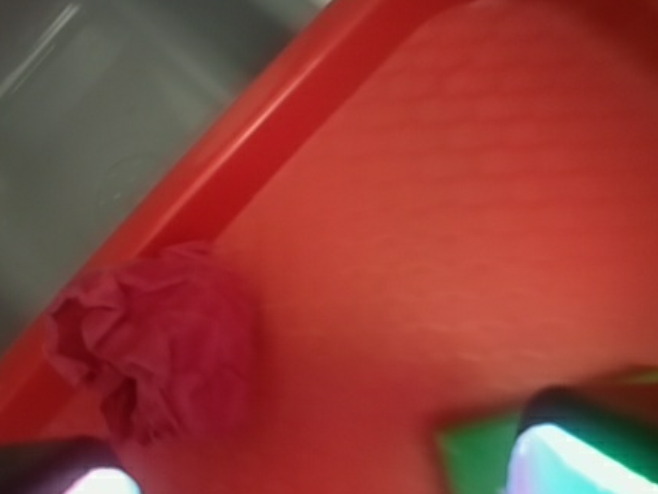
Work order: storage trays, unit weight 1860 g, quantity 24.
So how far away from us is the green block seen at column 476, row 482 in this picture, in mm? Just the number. 123
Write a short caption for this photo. A crumpled item lies against the raised edge of a red tray, with a green object in the corner of the view.
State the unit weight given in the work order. 1860 g
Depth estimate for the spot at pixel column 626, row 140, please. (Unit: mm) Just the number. 138
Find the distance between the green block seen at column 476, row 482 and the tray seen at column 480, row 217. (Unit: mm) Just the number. 69
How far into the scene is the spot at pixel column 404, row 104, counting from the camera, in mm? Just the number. 145
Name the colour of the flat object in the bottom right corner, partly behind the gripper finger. Green
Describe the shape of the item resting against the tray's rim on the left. It is an irregular, rounded bundle with creases and folds.
